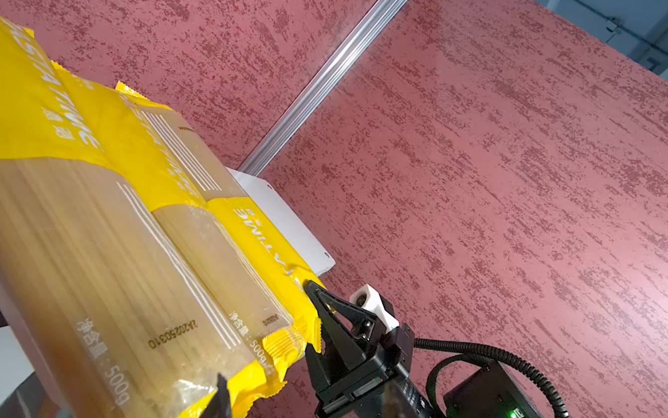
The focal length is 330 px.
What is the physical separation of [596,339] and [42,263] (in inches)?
28.44

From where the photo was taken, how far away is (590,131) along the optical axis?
2.020 ft

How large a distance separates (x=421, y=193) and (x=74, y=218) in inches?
24.00

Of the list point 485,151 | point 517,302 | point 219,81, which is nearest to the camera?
point 219,81

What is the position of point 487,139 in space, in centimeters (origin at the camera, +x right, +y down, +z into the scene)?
(28.4, -12.2, 65.9)

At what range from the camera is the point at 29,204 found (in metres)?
0.13

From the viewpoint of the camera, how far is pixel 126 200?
0.577 ft

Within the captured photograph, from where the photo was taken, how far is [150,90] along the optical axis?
1.529ft

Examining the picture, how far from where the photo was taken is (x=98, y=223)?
148 millimetres

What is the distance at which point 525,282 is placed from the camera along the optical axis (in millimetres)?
612

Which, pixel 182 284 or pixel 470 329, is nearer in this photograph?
pixel 182 284

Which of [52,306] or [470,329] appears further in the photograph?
[470,329]

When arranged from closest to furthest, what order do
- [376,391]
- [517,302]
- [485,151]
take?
[376,391] → [517,302] → [485,151]

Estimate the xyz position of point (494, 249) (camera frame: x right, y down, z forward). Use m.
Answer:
(0.286, 0.069, 0.631)

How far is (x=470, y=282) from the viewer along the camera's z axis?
635 mm

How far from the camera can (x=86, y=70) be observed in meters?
0.39

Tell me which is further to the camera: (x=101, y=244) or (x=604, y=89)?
(x=604, y=89)

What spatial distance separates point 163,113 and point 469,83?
57.4 cm

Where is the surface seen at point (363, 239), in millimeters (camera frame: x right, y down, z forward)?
(57, 60, 696)

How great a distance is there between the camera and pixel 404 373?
27.3 cm

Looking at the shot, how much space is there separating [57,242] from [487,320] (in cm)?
64.6

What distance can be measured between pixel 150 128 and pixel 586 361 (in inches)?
27.63

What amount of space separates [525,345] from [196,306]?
2.012 ft
